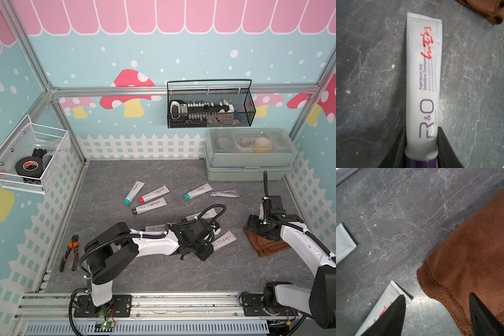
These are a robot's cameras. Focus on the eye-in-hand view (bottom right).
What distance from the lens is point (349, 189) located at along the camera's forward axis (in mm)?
186

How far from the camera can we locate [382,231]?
0.572ft

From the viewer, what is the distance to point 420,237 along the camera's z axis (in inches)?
6.00

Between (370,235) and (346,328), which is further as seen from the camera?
(346,328)

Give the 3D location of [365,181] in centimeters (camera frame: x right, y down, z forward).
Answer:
(-9.0, -11.0, 17.4)

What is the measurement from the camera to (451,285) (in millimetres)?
117

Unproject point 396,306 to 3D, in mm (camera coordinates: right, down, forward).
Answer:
(-20, 45, 89)

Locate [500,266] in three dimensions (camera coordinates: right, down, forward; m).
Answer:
(0.099, 0.017, 0.102)

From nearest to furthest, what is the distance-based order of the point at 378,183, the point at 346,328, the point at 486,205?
the point at 486,205, the point at 378,183, the point at 346,328

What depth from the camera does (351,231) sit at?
0.646 feet

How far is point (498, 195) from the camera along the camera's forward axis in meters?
0.10

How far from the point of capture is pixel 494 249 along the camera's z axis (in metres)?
0.10

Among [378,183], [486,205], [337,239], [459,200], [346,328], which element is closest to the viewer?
[486,205]

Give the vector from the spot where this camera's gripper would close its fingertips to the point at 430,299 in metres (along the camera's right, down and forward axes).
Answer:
(0.000, 0.027, 0.066)

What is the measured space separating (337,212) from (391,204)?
11.2cm

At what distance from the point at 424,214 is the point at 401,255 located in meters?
0.07

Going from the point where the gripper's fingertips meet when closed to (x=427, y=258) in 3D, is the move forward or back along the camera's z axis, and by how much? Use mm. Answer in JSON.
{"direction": "forward", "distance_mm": 36}

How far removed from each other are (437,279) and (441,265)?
1.8 cm

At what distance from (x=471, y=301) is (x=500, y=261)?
0.06 metres

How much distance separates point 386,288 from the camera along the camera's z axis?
0.614ft

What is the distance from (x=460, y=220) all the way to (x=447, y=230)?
22 mm

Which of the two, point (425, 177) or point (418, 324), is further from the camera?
point (418, 324)

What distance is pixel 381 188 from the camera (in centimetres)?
16.4

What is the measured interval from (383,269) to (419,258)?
71 millimetres

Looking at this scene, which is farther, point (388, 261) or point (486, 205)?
point (388, 261)

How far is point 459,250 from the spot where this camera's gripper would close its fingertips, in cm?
6.2

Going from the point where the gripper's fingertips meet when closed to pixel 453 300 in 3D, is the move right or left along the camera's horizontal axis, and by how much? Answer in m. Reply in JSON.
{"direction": "right", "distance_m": 0.028}
